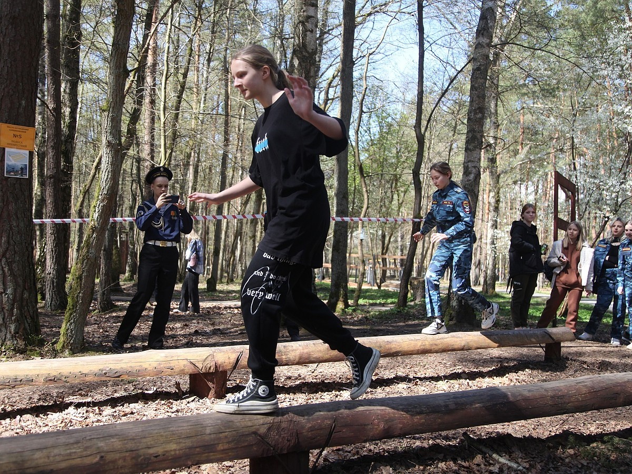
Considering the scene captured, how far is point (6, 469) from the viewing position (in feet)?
7.42

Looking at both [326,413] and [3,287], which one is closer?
[326,413]

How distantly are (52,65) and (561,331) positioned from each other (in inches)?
397

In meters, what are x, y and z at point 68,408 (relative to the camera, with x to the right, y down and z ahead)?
(-2.07, 1.43, 4.48)

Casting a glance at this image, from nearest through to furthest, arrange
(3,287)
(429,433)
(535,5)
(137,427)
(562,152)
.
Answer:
(137,427) → (429,433) → (3,287) → (535,5) → (562,152)

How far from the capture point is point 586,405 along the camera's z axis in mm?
4109

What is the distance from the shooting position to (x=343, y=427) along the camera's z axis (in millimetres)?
3158

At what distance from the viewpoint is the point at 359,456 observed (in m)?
3.70

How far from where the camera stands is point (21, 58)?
6.21 metres

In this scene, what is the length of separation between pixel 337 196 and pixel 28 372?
8441mm

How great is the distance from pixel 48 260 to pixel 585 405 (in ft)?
32.5

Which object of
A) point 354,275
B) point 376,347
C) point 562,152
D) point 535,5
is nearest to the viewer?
point 376,347

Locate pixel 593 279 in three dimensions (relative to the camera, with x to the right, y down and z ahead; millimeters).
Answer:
(4846, 741, 9375)

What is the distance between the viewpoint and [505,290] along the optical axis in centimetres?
2877

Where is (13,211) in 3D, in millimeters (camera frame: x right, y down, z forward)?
(-3405, -288, 6047)

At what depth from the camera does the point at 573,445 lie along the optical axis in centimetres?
414

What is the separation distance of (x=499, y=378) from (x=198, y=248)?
8.13m

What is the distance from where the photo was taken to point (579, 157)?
30.1m

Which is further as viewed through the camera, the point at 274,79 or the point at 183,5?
the point at 183,5

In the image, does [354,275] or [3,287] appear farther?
[354,275]

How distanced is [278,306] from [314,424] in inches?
28.1

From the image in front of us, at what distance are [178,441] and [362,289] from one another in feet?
80.4

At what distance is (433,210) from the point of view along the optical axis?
607 cm
